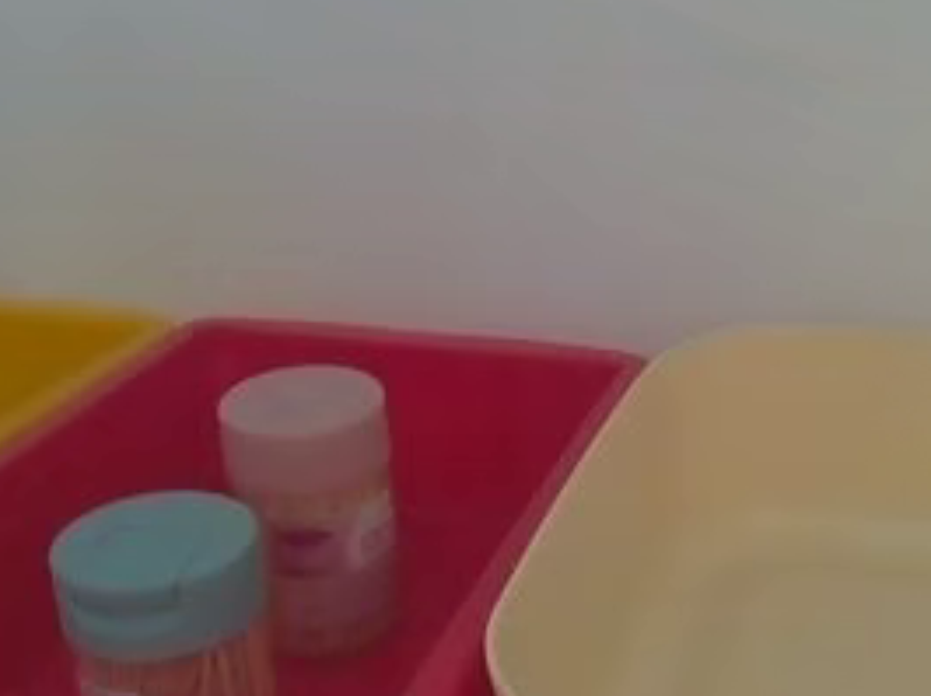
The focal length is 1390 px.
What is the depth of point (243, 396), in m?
0.418
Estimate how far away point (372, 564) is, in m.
0.427
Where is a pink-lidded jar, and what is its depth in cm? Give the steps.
Position in the image: (302, 431)
Edges: (296, 367), (331, 652)
Size in the image = √((331 − 296)² + (652 − 367)²) = 287 px
Actual size ≈ 8.9 cm
Depth = focal length × actual size / size in the image = 1390 × 8.9 / 287 = 43.1 cm
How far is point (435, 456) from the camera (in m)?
0.505
